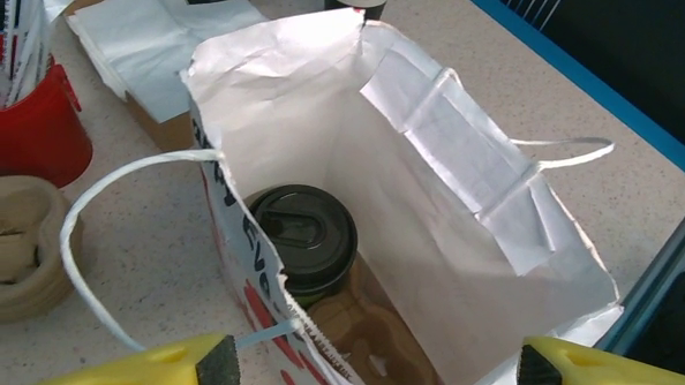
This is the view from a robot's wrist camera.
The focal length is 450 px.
sideways move needed to align with the open bag near (461, 217)? Roughly is fine.
Answer:
Around 5 cm to the right.
Figure out the distance from the fingertips to the coffee near (302, 234). Roughly is fine.
Answer:
24 cm from the fingertips.
Give me the depth of the open bag near (461, 217). Roughly is fine.
Answer:
The open bag near (461, 217) sits about 27 cm away.
